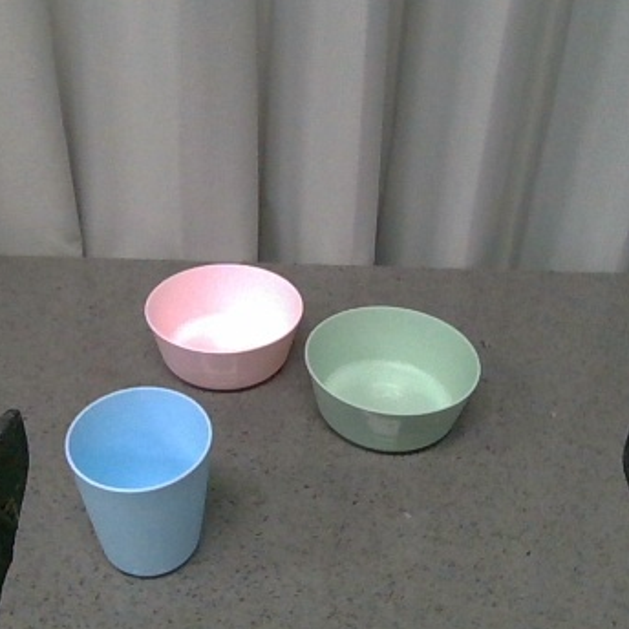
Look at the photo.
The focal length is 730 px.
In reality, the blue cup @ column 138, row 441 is 6.6 centimetres wide.
